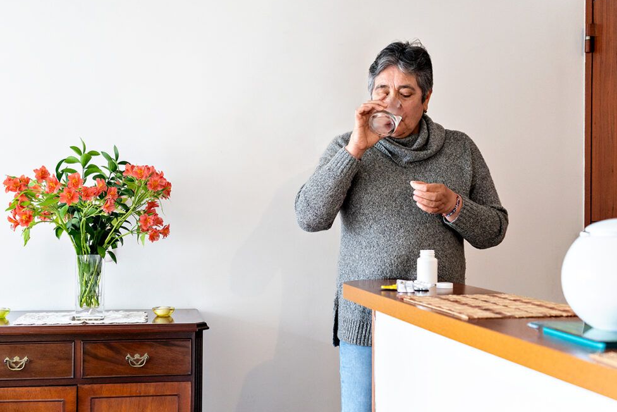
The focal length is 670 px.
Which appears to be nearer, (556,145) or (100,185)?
(100,185)

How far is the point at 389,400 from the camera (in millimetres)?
1406

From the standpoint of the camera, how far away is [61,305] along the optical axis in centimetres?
233

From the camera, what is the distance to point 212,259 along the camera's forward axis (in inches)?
96.4

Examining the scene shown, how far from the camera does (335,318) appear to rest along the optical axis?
1.74 metres

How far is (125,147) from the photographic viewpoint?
2.40m

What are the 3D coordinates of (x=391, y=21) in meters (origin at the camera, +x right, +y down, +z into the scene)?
(0.33, -0.72, 2.63)

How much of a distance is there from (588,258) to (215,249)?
70.2 inches

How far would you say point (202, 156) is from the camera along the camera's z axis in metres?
2.46

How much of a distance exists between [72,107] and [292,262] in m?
0.97

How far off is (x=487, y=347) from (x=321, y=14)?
1908 millimetres

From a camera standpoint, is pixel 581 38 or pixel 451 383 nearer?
pixel 451 383

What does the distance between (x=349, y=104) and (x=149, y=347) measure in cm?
118

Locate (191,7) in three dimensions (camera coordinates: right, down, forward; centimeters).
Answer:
(-43, -74, 247)

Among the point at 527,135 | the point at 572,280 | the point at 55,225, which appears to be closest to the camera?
the point at 572,280

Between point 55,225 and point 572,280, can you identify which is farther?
point 55,225

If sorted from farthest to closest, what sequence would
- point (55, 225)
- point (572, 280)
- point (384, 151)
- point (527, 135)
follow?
point (527, 135) > point (55, 225) > point (384, 151) > point (572, 280)

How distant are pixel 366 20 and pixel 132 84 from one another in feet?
3.05

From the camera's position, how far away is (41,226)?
2.35 metres

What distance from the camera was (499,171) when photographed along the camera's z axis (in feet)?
8.90

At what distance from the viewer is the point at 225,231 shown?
2.46 m

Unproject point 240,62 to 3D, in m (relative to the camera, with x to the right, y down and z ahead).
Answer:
(-0.25, -0.54, 2.49)

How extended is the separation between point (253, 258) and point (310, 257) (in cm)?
22
